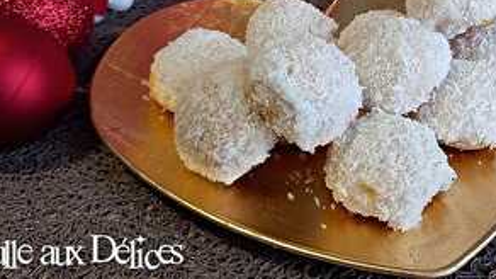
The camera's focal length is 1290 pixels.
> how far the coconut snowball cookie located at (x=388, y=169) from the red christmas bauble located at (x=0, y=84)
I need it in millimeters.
157 millimetres
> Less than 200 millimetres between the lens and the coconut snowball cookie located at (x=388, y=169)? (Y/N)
N
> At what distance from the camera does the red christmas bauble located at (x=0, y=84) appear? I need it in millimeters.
508 millimetres
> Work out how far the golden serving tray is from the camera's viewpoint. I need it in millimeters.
506 millimetres
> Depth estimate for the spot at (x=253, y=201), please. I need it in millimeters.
495 millimetres
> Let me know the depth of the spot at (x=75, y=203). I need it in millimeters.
517 millimetres
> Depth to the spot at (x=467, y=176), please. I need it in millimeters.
503 millimetres
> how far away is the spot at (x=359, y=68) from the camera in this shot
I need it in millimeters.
506 millimetres
